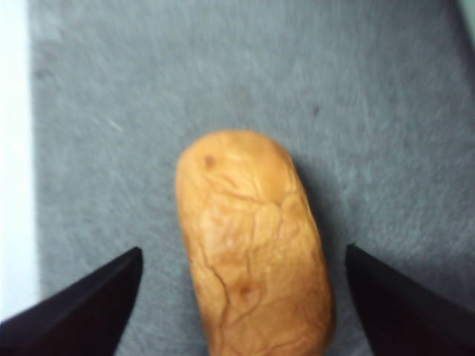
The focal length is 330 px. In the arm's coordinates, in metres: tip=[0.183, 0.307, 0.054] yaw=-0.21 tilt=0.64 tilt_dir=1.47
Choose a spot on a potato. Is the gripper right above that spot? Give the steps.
Potato: at (252, 245)
Going straight down, the gripper lands at: (246, 257)
Error right in the picture ≈ 0.003 m
Error up in the picture ≈ 0.003 m
Picture right, in the arm's axes = (cos(yaw), sin(yaw)) = (cos(-0.21), sin(-0.21)) = (0.978, -0.208)
Picture up, in the arm's axes = (-sin(yaw), cos(yaw)) = (0.208, 0.978)
Move = error right · picture right + error up · picture up = 0.003 · (0.978, -0.208) + 0.003 · (0.208, 0.978) = (0.004, 0.002) m
Target = tip + move = (0.183, 0.307) + (0.004, 0.002) = (0.187, 0.309) m
Length of the move = √(0.004² + 0.002²) = 0.004 m
Lined up (within 0.02 m)? 0.004 < 0.02, so yes
